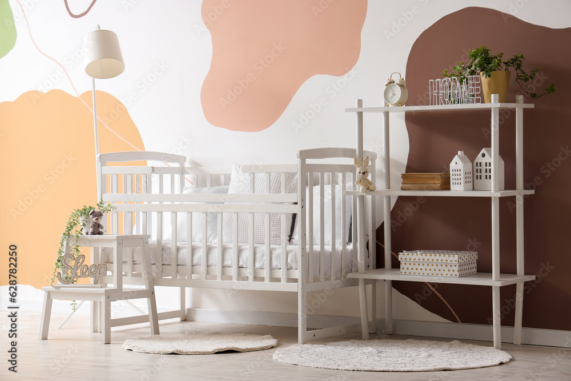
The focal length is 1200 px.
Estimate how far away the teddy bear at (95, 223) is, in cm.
553.4
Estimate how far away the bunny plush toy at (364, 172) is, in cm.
523.4
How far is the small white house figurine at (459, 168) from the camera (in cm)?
504.2
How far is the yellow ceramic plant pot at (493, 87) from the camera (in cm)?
502.6
